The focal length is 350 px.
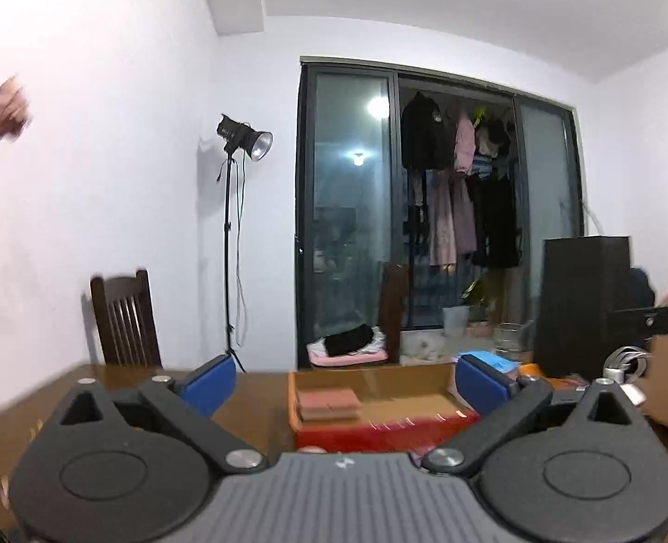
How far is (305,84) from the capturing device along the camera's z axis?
205.9cm

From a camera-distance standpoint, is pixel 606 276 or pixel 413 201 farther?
pixel 413 201

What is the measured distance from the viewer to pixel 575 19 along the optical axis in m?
1.52

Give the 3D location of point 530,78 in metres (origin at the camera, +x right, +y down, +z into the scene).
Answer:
(1.560, -1.563, 2.135)

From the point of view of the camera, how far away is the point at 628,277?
52.5 centimetres

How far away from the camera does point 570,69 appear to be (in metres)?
2.15

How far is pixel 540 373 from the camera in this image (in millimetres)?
663

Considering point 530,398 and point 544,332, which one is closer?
point 530,398

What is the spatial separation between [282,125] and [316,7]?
37.79 inches

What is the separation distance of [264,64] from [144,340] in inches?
72.23

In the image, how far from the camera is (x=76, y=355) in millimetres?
709

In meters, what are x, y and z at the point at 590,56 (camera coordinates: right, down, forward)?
(2.135, -1.833, 1.865)

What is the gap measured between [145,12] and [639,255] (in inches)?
139.01

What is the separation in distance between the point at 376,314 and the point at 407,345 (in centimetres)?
111.3

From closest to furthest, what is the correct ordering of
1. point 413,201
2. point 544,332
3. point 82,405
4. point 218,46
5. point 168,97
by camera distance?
point 82,405, point 544,332, point 168,97, point 218,46, point 413,201

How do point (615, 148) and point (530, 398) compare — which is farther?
point (615, 148)

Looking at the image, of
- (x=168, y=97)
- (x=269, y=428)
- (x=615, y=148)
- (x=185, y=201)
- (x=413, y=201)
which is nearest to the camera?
(x=269, y=428)

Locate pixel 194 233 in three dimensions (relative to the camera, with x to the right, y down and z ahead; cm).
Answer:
(-81.0, -21.8, 188.2)

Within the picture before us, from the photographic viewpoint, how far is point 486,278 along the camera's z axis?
371.3 cm

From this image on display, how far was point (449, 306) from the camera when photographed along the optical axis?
3.79 metres

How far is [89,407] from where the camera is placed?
0.07 metres

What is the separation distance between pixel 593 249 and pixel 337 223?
1.75m

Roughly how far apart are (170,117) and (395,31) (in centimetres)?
169.5
